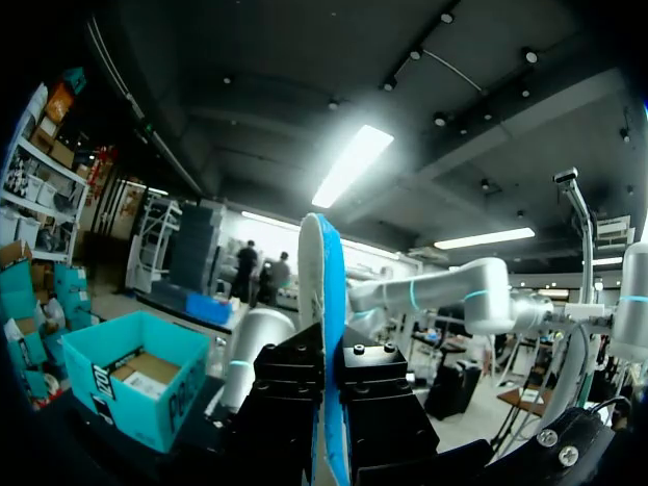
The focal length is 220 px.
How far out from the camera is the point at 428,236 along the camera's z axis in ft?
15.573

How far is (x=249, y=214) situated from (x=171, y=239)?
1.849 m

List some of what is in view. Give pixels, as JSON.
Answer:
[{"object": "insole", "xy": [326, 336]}]

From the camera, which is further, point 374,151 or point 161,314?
point 374,151

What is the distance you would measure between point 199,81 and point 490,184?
408.6cm

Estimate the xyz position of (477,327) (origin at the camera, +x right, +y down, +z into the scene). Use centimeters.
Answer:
(33.9, 18.5, 37.3)

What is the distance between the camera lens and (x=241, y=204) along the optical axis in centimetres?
446.6

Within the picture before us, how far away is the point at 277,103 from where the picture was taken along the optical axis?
6.935ft

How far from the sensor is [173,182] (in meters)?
4.085

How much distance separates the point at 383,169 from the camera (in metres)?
2.901

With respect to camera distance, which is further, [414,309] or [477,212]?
[477,212]

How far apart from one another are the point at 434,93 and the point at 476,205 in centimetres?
204.6

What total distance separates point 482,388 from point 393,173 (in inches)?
132.77

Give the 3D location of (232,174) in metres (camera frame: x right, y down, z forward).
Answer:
(-1.867, -1.402, 4.064)

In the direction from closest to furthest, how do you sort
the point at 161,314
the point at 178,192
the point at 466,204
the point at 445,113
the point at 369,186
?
the point at 161,314 → the point at 445,113 → the point at 466,204 → the point at 369,186 → the point at 178,192

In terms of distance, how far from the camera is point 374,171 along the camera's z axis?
9.827 feet

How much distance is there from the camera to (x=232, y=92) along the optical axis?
1969mm

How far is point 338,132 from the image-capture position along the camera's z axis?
243.2 centimetres
